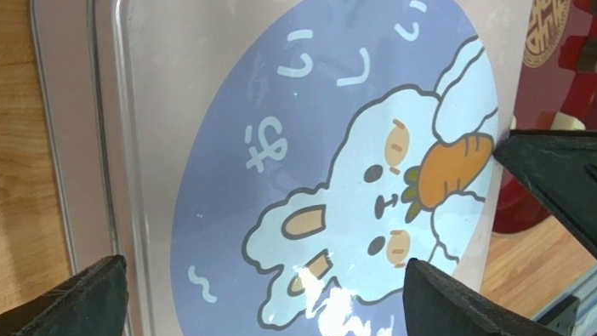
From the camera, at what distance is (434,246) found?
0.806 ft

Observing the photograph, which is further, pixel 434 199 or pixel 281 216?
pixel 434 199

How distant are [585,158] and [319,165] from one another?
0.12m

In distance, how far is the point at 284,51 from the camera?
0.16 m

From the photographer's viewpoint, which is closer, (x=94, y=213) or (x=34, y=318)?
(x=34, y=318)

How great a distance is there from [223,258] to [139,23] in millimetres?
72

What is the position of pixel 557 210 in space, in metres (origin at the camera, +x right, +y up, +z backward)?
(0.112, -0.019, -0.245)

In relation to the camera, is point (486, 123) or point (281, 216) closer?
point (281, 216)

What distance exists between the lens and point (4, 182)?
0.17 m

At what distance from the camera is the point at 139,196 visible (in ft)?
0.47

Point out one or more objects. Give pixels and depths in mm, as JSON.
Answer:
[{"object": "rabbit-and-carrot lid", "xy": [329, 185], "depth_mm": 190}]

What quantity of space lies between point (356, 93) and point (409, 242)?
0.08m

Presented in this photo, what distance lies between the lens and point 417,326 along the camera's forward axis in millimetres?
133

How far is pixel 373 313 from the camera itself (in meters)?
0.23

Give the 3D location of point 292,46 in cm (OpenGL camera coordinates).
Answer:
(-0.2, 3.5, -16.3)

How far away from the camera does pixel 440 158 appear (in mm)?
229

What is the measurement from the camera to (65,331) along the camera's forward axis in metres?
0.10

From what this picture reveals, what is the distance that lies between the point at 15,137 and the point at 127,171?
60 mm
